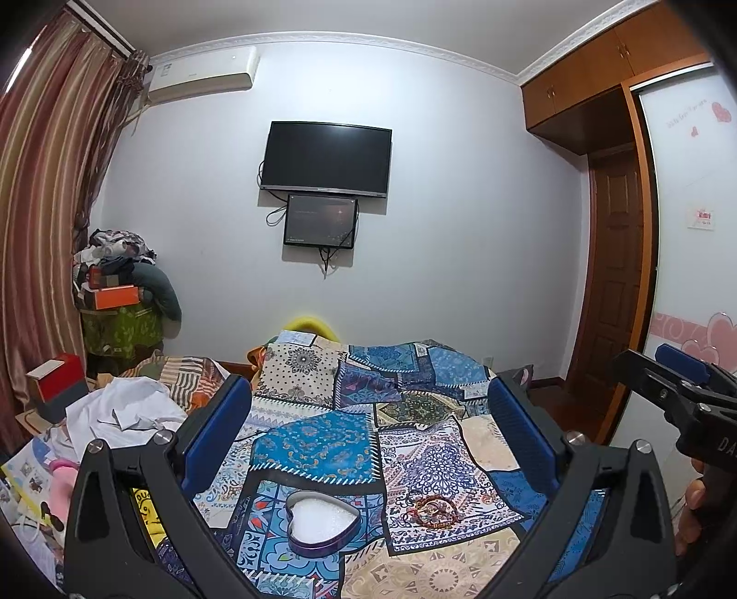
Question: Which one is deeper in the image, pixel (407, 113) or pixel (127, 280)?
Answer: pixel (407, 113)

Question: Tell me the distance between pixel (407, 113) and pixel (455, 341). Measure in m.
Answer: ~1.56m

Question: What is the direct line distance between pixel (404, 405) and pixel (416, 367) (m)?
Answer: ~0.33m

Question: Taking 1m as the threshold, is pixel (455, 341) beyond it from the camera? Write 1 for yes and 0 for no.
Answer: 1

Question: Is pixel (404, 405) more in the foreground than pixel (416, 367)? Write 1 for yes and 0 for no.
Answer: 1

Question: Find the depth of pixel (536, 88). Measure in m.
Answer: ~1.41m

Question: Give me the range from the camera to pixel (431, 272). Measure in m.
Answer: ~1.74m

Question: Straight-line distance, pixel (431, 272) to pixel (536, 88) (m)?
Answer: ~1.70m

